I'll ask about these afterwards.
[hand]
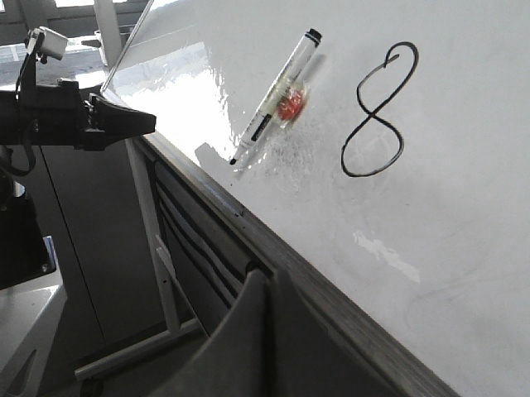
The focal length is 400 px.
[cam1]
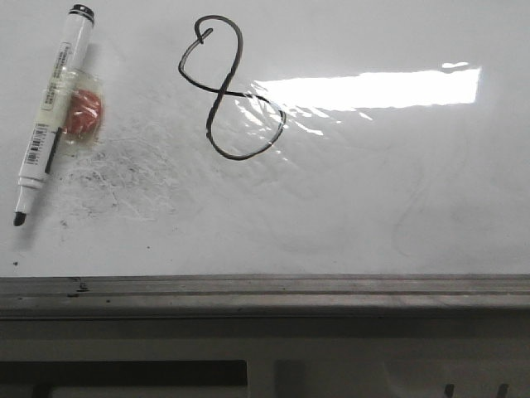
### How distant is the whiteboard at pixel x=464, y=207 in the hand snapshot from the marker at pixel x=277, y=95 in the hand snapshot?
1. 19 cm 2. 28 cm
1.

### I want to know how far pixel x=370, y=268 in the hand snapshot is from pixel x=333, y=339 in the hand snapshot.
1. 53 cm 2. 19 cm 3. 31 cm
2.

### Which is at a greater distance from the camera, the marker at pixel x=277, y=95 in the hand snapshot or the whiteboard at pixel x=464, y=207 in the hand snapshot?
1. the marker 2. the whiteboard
1.

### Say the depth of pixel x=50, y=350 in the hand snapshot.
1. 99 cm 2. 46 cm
2.

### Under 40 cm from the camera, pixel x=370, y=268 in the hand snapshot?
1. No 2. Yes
2.

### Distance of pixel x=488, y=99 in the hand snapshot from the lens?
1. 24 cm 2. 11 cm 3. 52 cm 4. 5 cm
1.

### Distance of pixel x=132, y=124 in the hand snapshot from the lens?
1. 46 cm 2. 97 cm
1.

